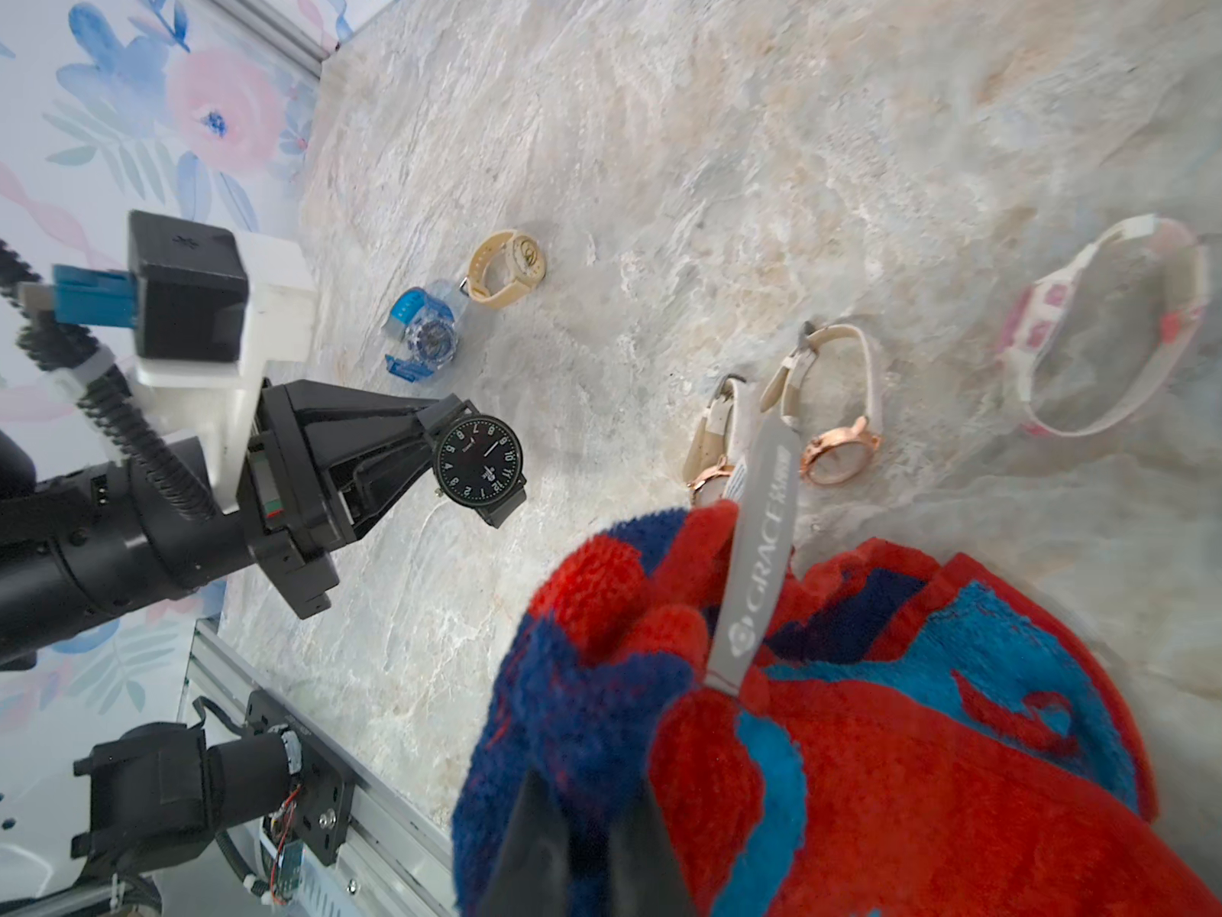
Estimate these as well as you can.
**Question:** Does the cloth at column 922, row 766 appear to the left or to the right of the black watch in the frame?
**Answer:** Right.

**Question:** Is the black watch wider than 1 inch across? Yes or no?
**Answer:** Yes.

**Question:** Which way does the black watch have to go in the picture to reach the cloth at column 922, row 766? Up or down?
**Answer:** Down.

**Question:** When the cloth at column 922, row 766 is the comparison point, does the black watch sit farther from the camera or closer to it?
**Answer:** Farther.

